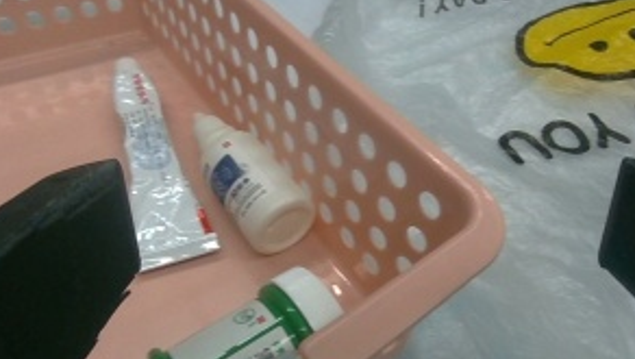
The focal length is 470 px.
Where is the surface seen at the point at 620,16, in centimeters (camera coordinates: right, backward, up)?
(23.8, -36.0, 12.8)

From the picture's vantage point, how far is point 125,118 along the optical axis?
23.5 cm

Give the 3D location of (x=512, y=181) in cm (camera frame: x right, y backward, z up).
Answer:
(10.3, -24.3, -0.1)

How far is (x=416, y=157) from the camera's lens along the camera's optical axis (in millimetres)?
136

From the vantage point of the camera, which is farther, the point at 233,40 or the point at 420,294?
the point at 233,40

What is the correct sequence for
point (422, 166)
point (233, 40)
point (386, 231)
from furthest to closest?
1. point (233, 40)
2. point (386, 231)
3. point (422, 166)

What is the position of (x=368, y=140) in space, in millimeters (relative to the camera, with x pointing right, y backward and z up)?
(17, -152, 12)

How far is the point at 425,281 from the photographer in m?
0.103

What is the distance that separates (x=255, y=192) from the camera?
18.8cm

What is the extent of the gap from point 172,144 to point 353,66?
0.438 ft

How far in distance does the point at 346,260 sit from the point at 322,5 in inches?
9.05

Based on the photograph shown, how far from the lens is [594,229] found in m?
0.222

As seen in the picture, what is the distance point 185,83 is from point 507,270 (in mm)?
202

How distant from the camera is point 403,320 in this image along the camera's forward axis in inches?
3.83

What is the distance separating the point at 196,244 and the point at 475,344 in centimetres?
12.0

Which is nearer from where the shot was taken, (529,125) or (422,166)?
(422,166)

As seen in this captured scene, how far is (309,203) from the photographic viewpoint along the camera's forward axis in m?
0.194

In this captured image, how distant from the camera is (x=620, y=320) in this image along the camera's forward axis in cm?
18.8

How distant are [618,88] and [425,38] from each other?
0.432 ft

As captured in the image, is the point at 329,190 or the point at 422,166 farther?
the point at 329,190

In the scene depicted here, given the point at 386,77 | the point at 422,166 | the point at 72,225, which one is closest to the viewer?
the point at 72,225

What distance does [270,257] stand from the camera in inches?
7.95
